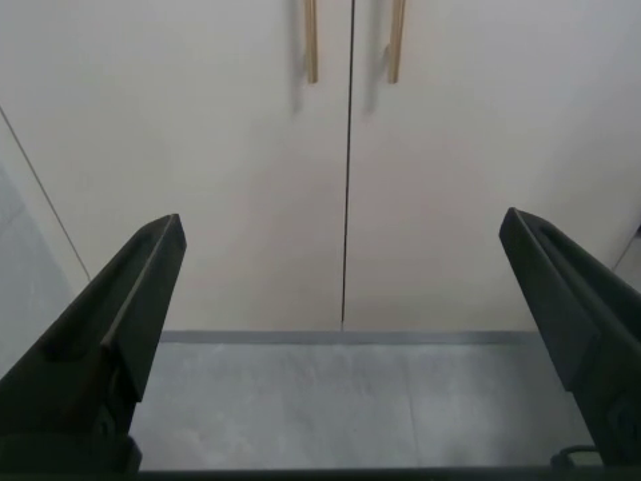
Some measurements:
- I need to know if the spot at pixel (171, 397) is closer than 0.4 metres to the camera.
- No
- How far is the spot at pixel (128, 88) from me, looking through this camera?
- 483 millimetres
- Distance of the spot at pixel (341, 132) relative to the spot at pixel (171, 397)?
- 630 millimetres
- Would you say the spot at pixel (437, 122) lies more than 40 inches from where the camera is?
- No
